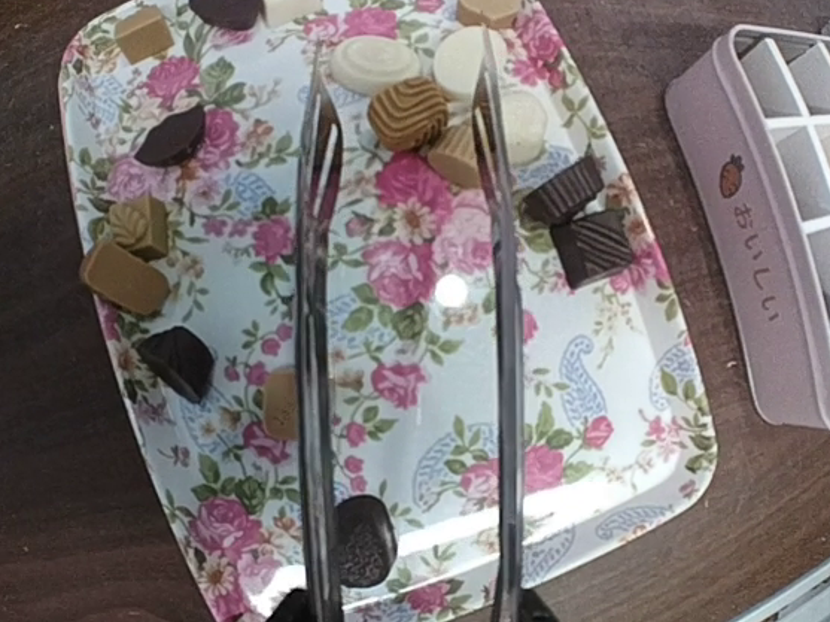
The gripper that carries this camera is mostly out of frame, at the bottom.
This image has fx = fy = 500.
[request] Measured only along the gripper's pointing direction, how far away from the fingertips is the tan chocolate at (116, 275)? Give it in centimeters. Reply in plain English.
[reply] Moving straight along its axis, the tool tip reaches the level of the tan chocolate at (116, 275) after 9.1 centimeters.
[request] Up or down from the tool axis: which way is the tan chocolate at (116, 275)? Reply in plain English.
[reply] For pointing at the tan chocolate at (116, 275), the required vertical shift in the gripper's frame is up.
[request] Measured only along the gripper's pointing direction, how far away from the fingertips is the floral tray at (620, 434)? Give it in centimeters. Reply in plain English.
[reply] Moving straight along its axis, the tool tip reaches the level of the floral tray at (620, 434) after 9.9 centimeters.
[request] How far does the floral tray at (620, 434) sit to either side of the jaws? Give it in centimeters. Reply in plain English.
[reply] The lateral move that lines the hand up with the floral tray at (620, 434) is 8.6 centimeters right.
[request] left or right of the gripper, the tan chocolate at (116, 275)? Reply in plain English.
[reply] To line up with the tan chocolate at (116, 275), the gripper must shift left.
